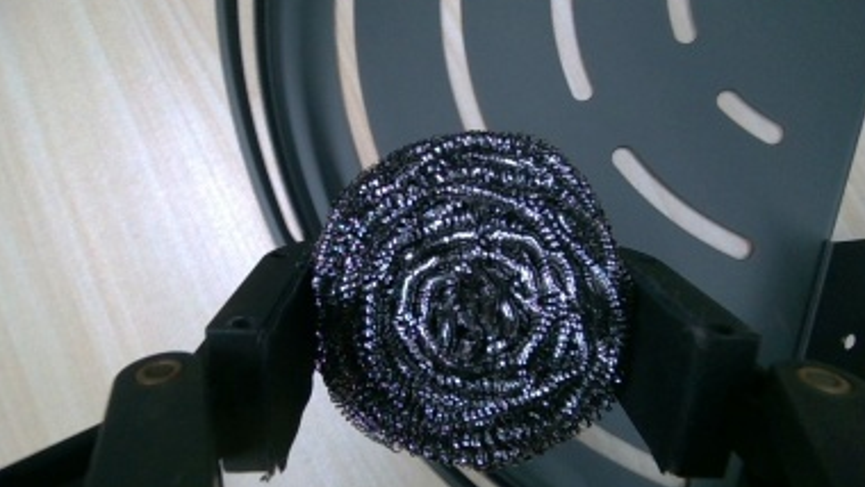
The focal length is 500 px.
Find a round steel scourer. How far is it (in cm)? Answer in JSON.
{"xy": [472, 287], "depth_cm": 6.8}
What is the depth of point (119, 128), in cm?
19.5
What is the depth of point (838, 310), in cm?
15.3
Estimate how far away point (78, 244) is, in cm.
19.4
